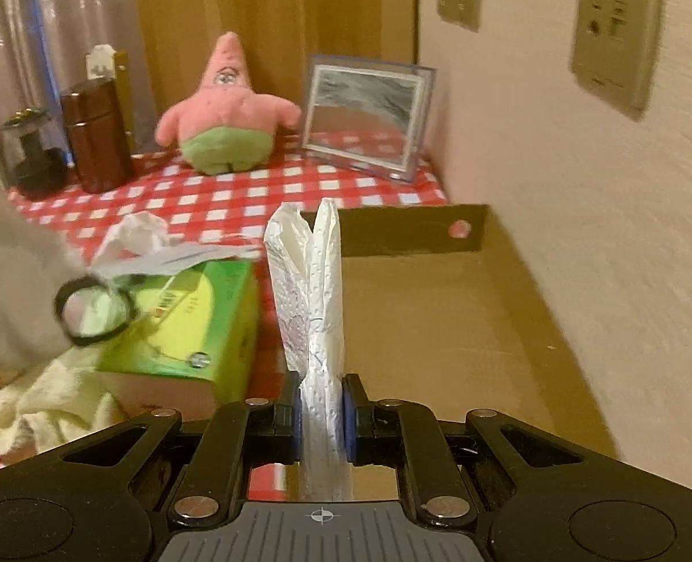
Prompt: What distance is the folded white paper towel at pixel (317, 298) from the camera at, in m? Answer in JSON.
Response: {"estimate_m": 0.133}

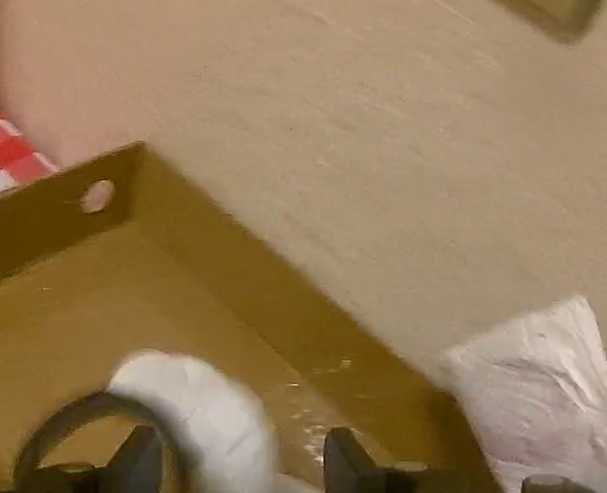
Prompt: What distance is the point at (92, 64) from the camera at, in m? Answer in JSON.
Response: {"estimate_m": 0.386}

